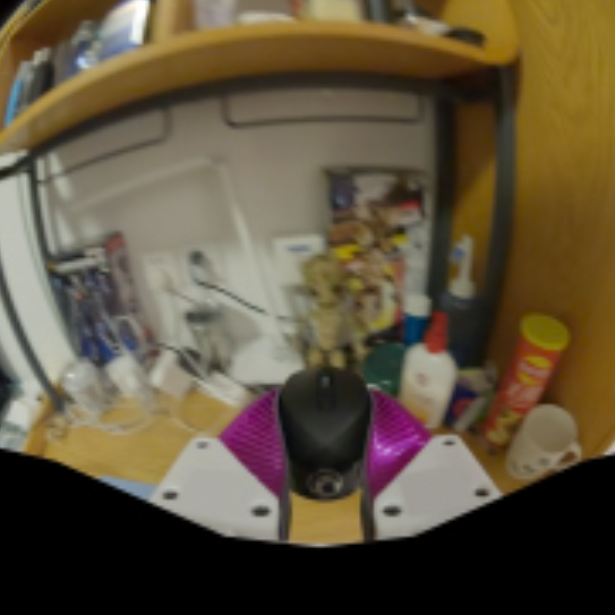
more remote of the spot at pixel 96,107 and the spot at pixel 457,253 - the spot at pixel 457,253
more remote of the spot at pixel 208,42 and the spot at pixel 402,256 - the spot at pixel 402,256
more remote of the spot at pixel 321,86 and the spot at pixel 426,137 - the spot at pixel 426,137
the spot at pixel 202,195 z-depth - 505 mm
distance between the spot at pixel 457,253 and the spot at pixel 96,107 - 580 mm
